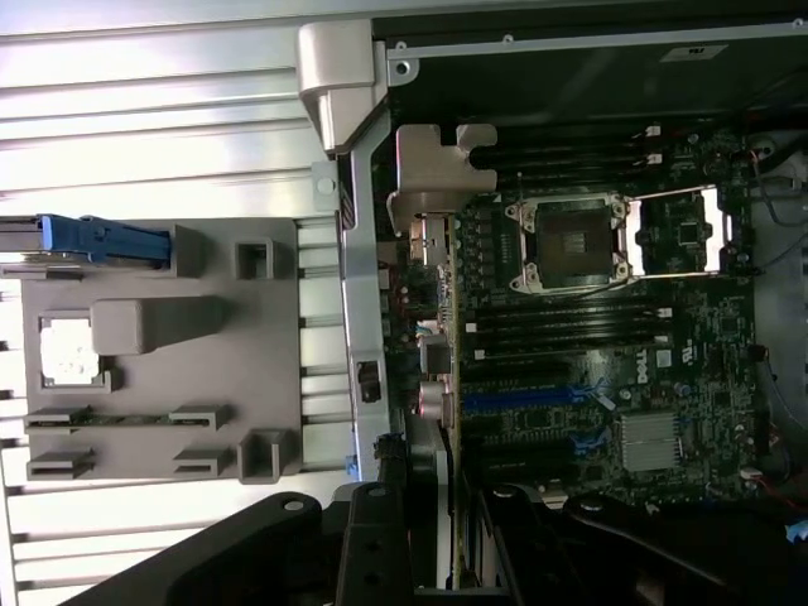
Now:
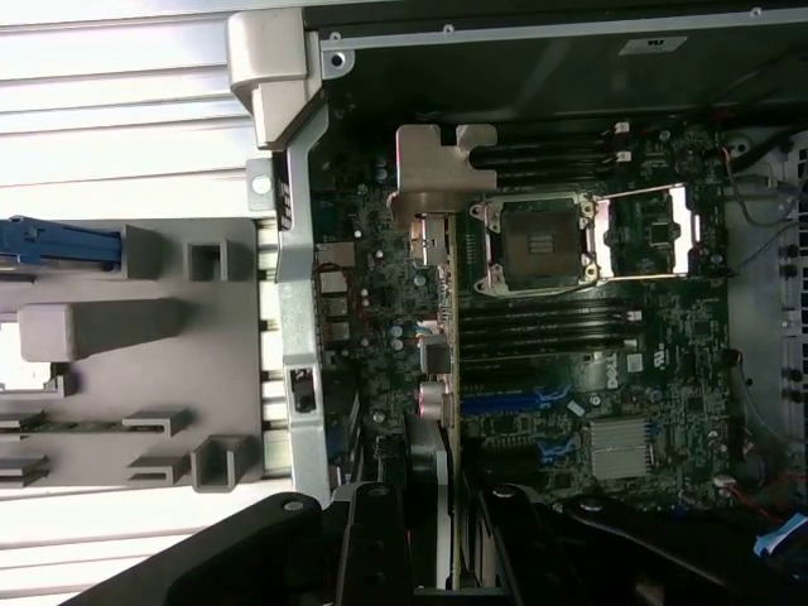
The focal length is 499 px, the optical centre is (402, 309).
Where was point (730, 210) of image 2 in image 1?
[757, 210]
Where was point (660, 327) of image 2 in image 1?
[689, 324]
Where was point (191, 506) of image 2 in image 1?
[236, 498]
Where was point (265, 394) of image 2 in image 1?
[304, 389]
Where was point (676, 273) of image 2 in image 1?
[707, 271]
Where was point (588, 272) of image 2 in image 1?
[620, 270]
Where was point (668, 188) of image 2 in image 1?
[700, 189]
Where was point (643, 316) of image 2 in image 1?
[673, 313]
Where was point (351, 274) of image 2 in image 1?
[395, 272]
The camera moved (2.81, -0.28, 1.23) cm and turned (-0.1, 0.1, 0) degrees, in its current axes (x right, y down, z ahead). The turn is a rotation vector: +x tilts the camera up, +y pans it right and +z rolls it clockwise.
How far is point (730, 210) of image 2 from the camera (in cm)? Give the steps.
Same point in image 1: (757, 210)
Lens distortion: small
Without the rotation = (757, 210) rotated by (0.1, -0.1, 0) degrees = (756, 209)
Shift in x = 756 − 730 = 26 px
Pixels from centre = 756 − 402 = 354 px
Depth = (focal length × move right − pixels from centre × move ahead) ÷ shift = (499 × 2.81 − 354 × 1.23) ÷ 26 = (1402.19 − 435.42) ÷ 26 = 966.77 ÷ 26 = 37.2 cm
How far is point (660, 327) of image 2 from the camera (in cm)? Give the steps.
Same point in image 1: (689, 324)
Lens distortion: small
Without the rotation = (689, 324) rotated by (0.1, -0.1, 0) degrees = (688, 323)
Shift in x = 688 − 660 = 28 px
Pixels from centre = 688 − 402 = 286 px
Depth = (focal length × move right − pixels from centre × move ahead) ÷ shift = (499 × 2.81 − 286 × 1.23) ÷ 28 = (1402.19 − 351.78) ÷ 28 = 1050.41 ÷ 28 = 37.5 cm
